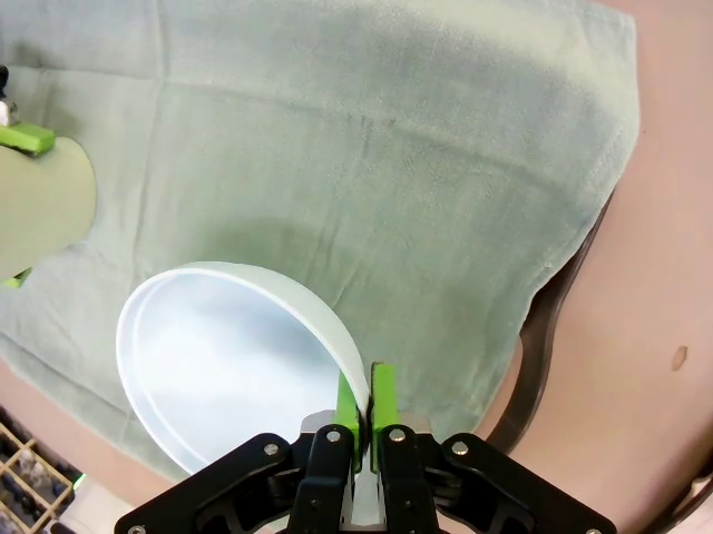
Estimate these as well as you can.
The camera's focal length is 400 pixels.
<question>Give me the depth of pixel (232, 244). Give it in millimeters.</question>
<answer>186 mm</answer>
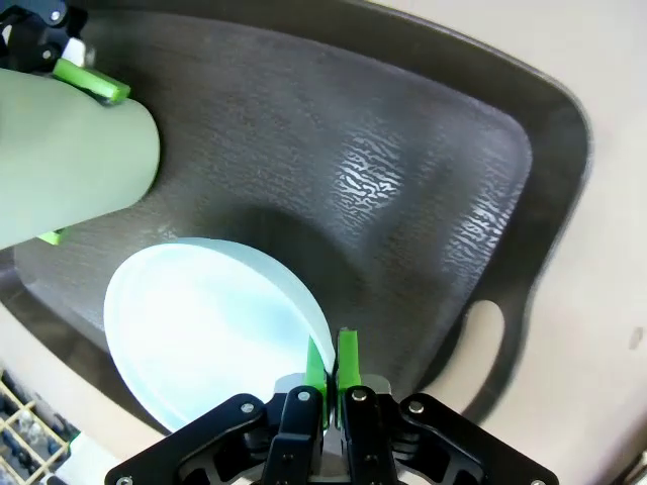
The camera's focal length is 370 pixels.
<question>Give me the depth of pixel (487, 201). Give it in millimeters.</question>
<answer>159 mm</answer>
